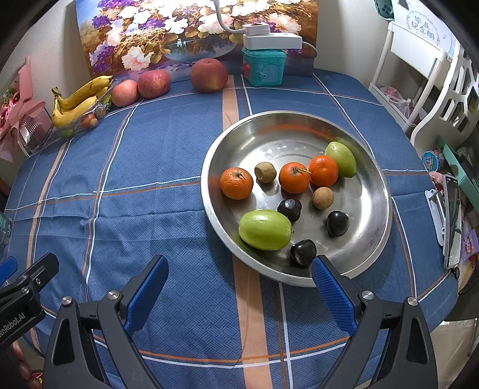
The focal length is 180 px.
- Depth of the small brown fruit at (323, 197) from the viewer?
- Somewhere near 0.188 meters.
- How far should the jaws open to grab the green fruit at (263, 229)?
- I'd estimate 0.049 meters.
- What's the distance from my viewpoint to the teal box at (263, 66)?
- Its depth is about 0.284 meters.
